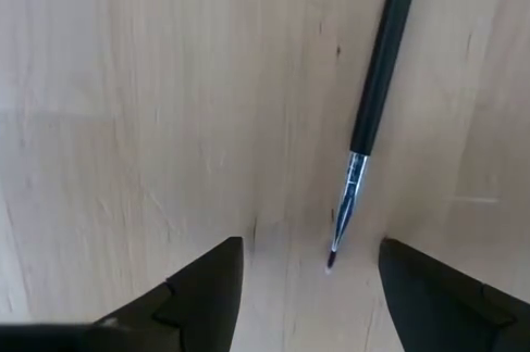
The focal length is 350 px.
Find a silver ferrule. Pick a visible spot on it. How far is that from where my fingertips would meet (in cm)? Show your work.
Where the fingertips would meet: at (316, 253), depth ≈ 10.9 cm
Silver ferrule: at (357, 159), depth ≈ 9.9 cm
Forward = object depth − fingertip depth = 9.9 − 10.9 = -1.0 cm
Right of the fingertips ≈ 1.1 cm
Down from the fingertips ≈ -2.8 cm
Distance = √(forward² + right² + down²) = √((-1.0)² + 1.1² + (-2.8)²) = 3.2 cm
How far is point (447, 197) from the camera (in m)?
0.101
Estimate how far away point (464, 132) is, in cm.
9.5
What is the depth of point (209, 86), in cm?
9.7
